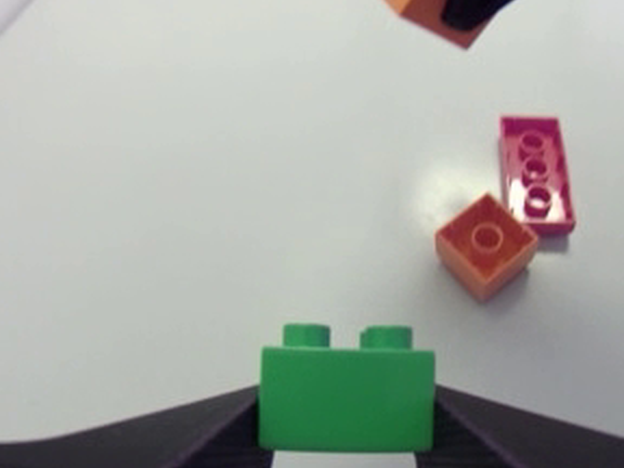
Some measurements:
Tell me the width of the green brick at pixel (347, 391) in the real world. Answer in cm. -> 2.1 cm
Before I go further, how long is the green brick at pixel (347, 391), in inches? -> 1.4 in
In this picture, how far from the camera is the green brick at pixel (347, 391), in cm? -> 9.8 cm
